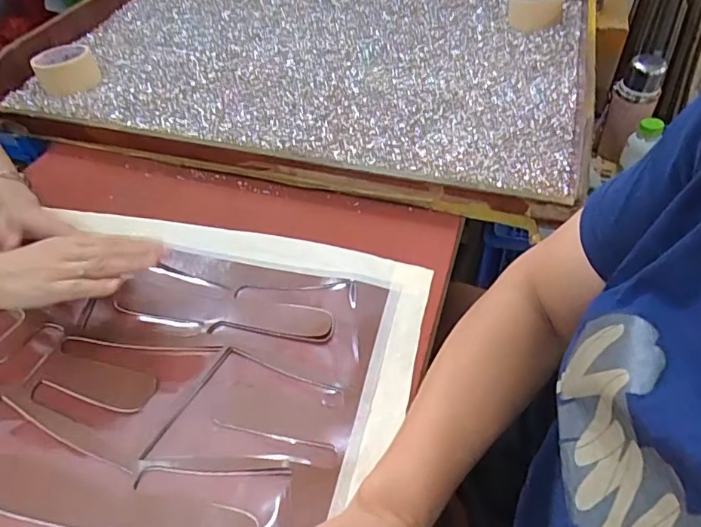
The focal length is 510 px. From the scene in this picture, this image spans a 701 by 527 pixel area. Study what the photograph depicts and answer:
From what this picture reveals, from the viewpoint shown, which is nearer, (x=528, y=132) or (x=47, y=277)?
(x=47, y=277)

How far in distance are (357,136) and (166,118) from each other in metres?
0.299

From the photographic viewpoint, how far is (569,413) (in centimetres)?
31.2

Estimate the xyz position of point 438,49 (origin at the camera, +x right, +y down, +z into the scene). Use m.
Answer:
(0.145, -0.353, 0.834)

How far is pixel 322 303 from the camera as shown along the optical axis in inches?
20.73

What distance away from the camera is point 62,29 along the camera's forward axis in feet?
3.002

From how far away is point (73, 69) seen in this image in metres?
0.844

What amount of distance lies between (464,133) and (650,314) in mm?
453

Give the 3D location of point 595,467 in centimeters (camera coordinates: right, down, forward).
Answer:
(13.0, 10.7, 27.9)

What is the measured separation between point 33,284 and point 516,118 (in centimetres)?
59.2

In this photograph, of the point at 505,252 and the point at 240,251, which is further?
the point at 505,252

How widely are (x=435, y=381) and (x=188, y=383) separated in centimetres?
23.2

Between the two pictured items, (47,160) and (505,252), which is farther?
(505,252)

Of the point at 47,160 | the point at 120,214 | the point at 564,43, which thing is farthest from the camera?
the point at 564,43

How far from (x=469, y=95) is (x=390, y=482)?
55.7 centimetres

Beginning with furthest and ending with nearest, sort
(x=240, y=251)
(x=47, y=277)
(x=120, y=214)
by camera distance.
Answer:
(x=120, y=214) > (x=240, y=251) > (x=47, y=277)

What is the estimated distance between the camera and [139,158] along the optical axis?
702 millimetres

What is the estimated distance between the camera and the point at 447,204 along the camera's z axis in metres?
0.593

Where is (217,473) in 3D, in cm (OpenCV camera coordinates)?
(-10.7, 16.9, 42.2)

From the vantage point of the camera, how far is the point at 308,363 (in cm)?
48.5

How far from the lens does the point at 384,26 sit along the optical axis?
2.959 ft

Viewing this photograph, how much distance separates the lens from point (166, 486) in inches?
16.40

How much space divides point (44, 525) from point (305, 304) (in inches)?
10.96
